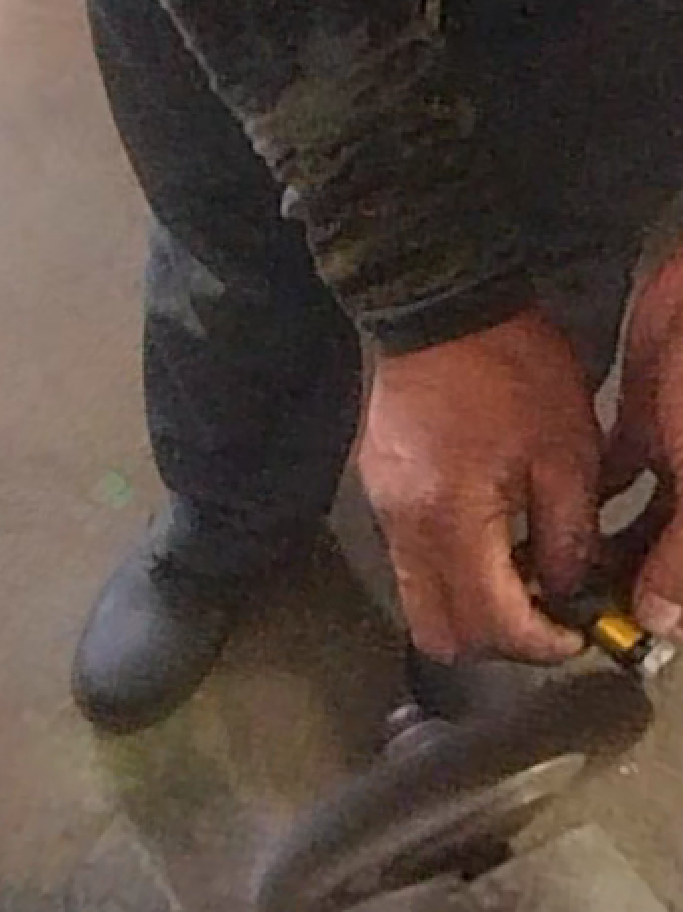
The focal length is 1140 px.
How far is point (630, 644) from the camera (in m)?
0.377
